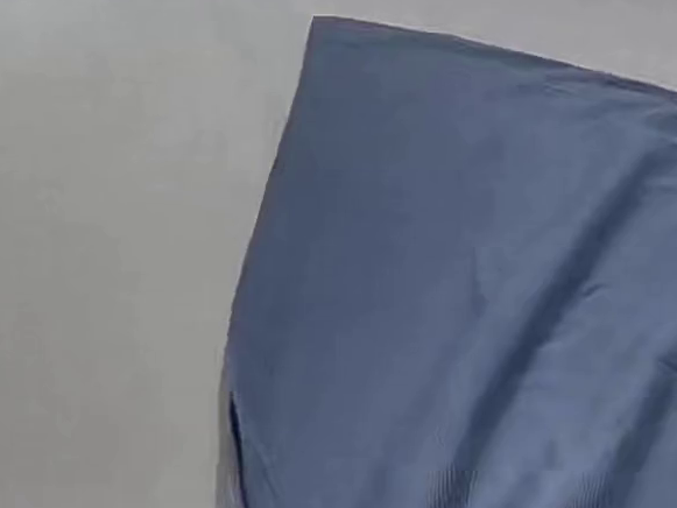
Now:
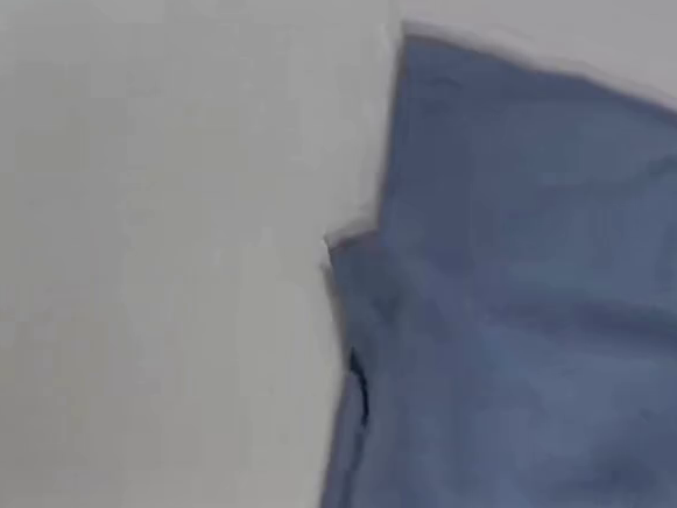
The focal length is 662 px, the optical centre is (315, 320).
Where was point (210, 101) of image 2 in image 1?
[71, 154]
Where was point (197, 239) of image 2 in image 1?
[62, 278]
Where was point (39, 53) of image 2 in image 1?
out of view
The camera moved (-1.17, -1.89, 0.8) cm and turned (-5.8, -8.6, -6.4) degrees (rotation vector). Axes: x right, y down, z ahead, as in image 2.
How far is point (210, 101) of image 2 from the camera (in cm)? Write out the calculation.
In image 1: (71, 154)
Lens distortion: too large to triangulate
Estimated depth ~ 28.6 cm
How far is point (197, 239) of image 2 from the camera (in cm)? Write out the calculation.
In image 1: (62, 278)
Lens distortion: too large to triangulate
Estimated depth ~ 22.9 cm
